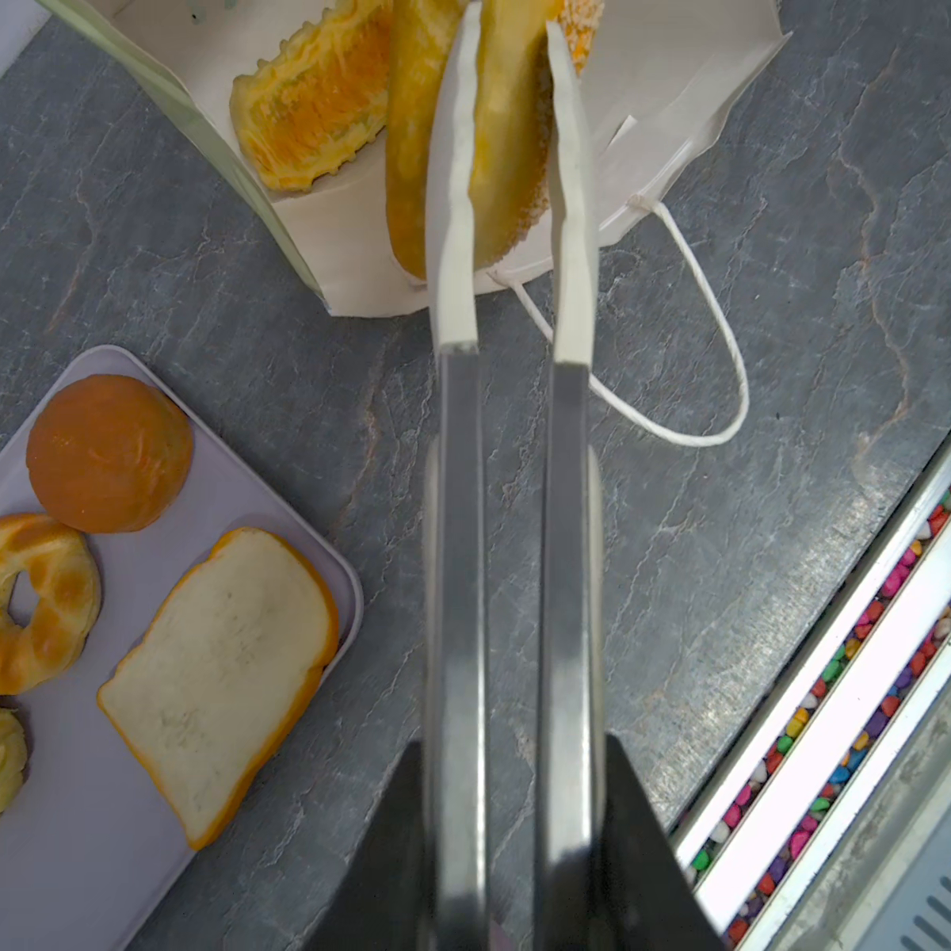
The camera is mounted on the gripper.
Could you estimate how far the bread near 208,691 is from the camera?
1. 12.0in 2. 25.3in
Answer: 1
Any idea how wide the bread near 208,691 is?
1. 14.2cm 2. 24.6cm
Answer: 1
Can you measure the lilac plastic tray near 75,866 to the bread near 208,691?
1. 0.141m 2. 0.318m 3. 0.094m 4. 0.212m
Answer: 1
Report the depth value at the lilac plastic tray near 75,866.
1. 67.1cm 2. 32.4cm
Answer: 2
